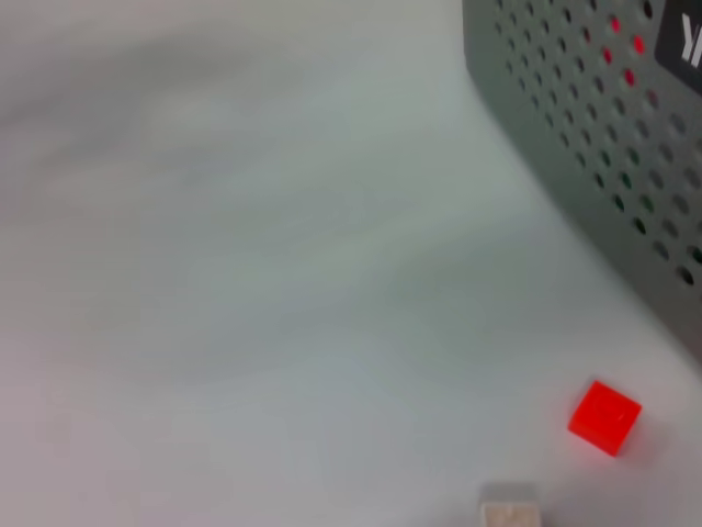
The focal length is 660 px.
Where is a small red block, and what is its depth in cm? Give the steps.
Position in the image: (606, 416)
Edge pixels: (591, 441), (618, 392)
Apparent span = √((618 - 591)² + (441 - 392)²) = 56 px
True span ≈ 1.7 cm
Depth = focal length · true span / apparent span = 660 · 1.7 / 56 = 20.0 cm
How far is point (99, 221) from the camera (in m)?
0.283
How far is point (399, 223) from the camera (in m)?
0.262
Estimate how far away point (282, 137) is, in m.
0.297
